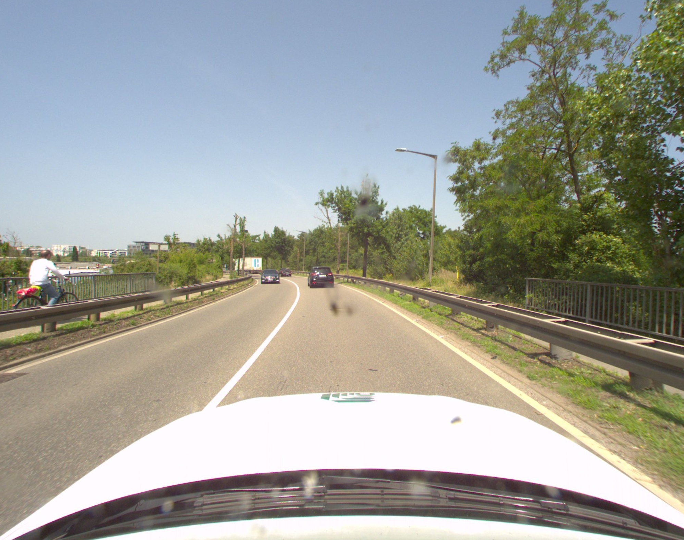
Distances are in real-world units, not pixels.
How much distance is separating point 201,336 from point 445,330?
5.51 metres

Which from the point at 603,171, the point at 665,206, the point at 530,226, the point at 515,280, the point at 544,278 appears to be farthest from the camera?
the point at 515,280

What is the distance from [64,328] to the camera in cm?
738

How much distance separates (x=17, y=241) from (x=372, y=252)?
28.7 meters

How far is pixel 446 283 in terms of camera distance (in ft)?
61.4

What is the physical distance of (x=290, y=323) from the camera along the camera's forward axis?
903 centimetres

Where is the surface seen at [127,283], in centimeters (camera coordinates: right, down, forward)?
(-932, 57, 1447)

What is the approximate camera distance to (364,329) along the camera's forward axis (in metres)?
7.95

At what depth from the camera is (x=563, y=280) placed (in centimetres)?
869

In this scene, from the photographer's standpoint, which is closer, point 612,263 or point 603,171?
point 603,171

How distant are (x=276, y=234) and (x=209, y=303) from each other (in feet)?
193

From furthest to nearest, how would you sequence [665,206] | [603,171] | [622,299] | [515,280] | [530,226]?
[515,280] → [530,226] → [622,299] → [603,171] → [665,206]

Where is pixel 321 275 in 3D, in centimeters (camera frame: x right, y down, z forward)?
(-144, 41, 2336)

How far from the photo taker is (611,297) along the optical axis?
25.0ft

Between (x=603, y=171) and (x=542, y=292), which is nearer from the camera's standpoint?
(x=603, y=171)

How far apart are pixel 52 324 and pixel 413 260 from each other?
91.8 feet

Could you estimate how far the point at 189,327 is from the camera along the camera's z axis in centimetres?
865

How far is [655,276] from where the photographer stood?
21.7 ft

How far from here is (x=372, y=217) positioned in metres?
23.9

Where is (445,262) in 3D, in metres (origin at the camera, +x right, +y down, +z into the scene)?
(9.05, -0.61, 29.10)

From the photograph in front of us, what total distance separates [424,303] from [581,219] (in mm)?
5564

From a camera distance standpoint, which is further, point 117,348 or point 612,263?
point 612,263

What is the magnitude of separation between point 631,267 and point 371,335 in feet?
26.2
